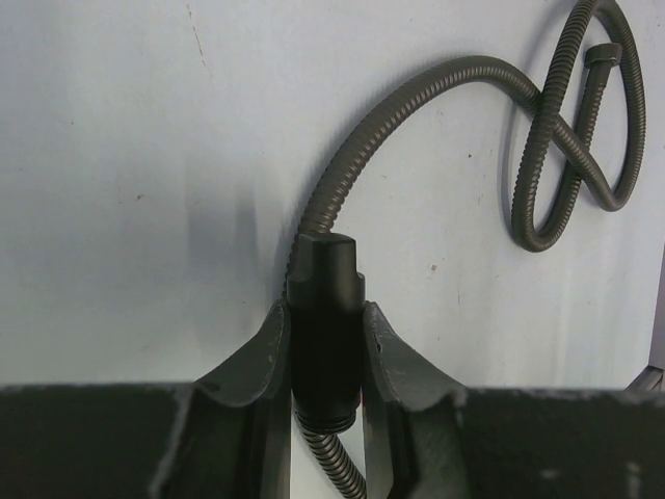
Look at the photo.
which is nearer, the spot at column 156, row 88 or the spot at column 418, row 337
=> spot at column 156, row 88
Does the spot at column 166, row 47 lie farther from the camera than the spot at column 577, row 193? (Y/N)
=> N
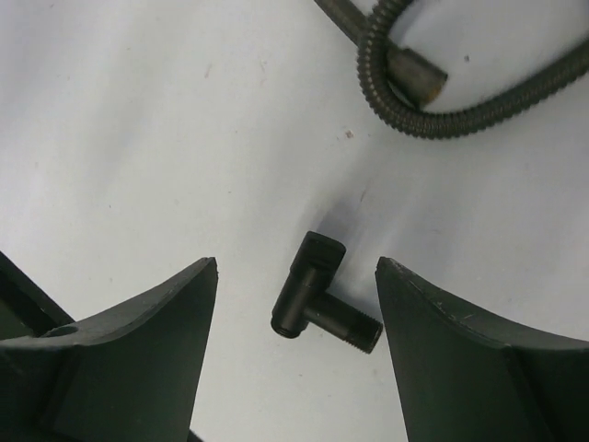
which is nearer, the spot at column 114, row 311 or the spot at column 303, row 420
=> spot at column 114, row 311
